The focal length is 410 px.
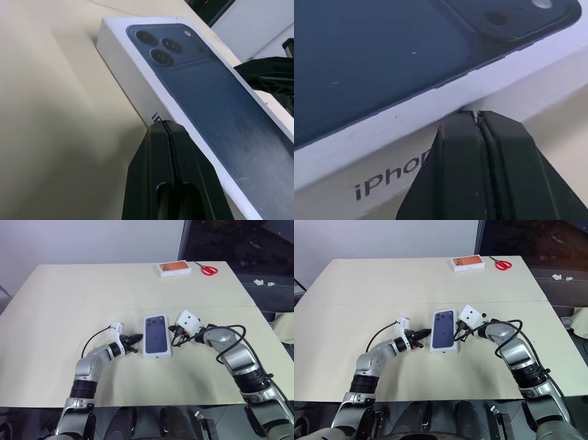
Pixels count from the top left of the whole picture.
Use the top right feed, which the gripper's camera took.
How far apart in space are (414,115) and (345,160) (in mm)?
19

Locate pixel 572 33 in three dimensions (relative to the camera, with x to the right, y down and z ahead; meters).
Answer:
(0.039, -0.023, 0.121)

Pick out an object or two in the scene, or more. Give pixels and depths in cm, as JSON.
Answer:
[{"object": "lid", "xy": [300, 36], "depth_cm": 10.4}]

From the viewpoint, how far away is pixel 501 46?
0.370ft

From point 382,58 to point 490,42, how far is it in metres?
0.031

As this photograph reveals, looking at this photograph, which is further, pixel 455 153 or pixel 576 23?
pixel 576 23

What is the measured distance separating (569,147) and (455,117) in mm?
85

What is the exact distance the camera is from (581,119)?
0.170 meters

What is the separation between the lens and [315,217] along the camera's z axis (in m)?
0.093

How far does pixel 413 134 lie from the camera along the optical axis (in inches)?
3.66

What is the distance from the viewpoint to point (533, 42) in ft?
0.381

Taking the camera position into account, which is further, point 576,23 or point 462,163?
point 576,23

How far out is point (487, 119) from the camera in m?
0.088

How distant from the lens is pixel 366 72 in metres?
0.099

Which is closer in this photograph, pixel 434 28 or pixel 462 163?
pixel 462 163

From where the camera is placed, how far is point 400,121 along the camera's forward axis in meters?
0.093

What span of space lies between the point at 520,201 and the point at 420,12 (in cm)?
7.1

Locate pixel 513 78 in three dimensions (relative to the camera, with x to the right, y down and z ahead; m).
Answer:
(0.019, -0.008, 0.107)
